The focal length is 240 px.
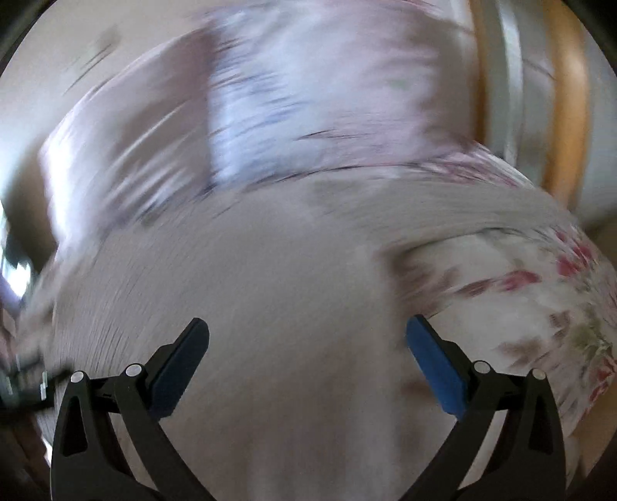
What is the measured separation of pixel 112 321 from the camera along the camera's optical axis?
18.9 centimetres

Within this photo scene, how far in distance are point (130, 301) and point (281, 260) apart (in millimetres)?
185

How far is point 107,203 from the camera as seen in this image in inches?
12.81

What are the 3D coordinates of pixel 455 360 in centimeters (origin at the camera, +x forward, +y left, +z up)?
(6.6, -5.3, -4.0)

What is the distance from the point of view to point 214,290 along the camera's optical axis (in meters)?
0.199

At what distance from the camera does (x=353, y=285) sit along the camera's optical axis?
0.170 metres

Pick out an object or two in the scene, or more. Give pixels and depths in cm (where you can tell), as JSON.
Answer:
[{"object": "sweater", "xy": [270, 289], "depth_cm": 18.6}, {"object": "wooden headboard", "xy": [563, 116]}]

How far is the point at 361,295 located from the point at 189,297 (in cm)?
15.4

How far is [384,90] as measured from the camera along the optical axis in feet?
0.893

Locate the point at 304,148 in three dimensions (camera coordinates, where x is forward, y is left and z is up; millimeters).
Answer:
(320, 5, 146)

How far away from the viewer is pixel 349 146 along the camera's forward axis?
1.031 feet

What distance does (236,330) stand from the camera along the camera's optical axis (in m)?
0.162

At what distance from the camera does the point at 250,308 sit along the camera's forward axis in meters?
0.175

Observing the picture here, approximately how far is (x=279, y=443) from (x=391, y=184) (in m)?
0.302

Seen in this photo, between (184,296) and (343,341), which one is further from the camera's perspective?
(184,296)

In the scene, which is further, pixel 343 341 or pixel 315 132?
pixel 315 132

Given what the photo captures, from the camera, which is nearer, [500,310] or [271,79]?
[500,310]

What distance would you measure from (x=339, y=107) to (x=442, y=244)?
0.759 ft
